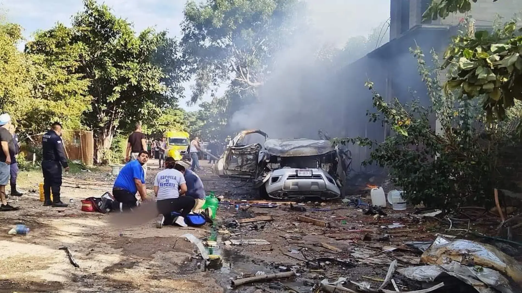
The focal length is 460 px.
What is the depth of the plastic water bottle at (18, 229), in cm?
603.9
